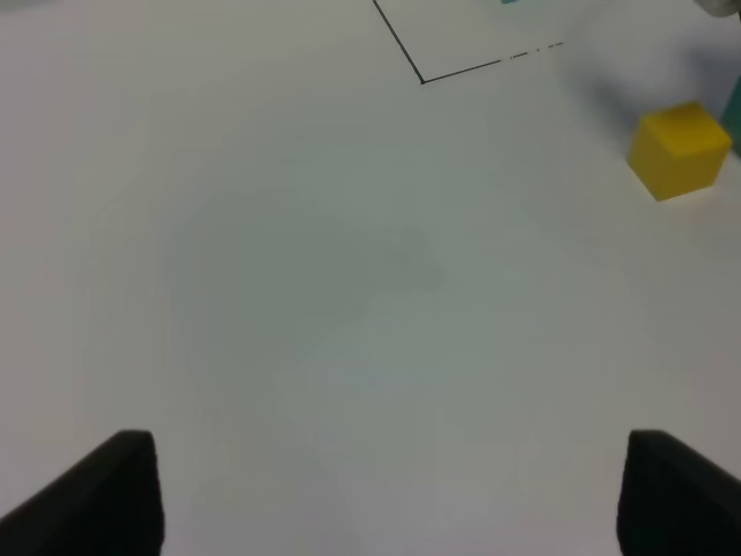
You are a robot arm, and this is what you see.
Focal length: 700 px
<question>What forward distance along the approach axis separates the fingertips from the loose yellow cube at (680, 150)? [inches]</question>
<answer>12.1 in.</answer>
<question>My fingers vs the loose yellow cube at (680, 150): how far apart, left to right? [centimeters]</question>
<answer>17.6 cm right.</answer>
